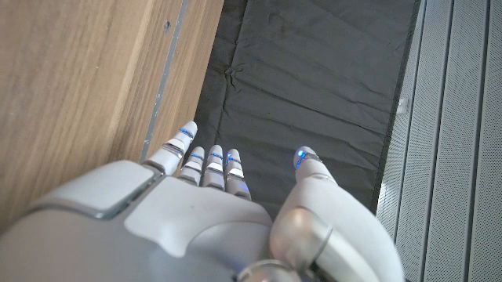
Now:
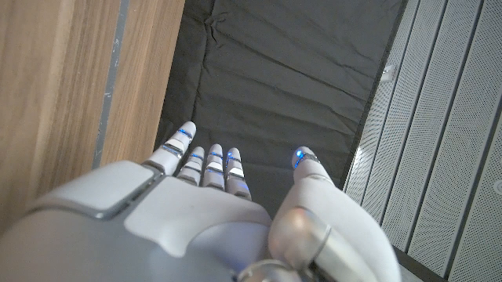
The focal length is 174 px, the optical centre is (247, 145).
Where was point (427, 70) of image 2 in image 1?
[443, 101]
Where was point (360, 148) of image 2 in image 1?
[384, 183]
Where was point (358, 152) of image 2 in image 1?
[382, 187]
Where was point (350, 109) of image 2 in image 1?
[369, 143]
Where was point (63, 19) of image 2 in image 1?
[124, 84]
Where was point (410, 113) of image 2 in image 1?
[433, 144]
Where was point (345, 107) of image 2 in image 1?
[363, 142]
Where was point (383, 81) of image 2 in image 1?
[398, 114]
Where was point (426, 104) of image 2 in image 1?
[449, 135]
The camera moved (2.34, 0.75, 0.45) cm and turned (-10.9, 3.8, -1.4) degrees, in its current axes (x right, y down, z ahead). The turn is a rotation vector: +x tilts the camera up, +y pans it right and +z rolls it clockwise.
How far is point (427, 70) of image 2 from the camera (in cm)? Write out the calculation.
Match in image 1: (443, 101)
Lens distortion: small, but non-square pixels can throw off triangulation
Depth: about 127.2 cm
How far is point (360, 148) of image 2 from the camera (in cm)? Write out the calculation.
Match in image 1: (384, 183)
Lens distortion: small
Corrected for the turn = (384, 183) rotated by (10.9, -3.8, 1.4) degrees = (363, 151)
Parallax in x = 363 - 360 = 3 px, too small to triangulate
Depth: about 165.8 cm
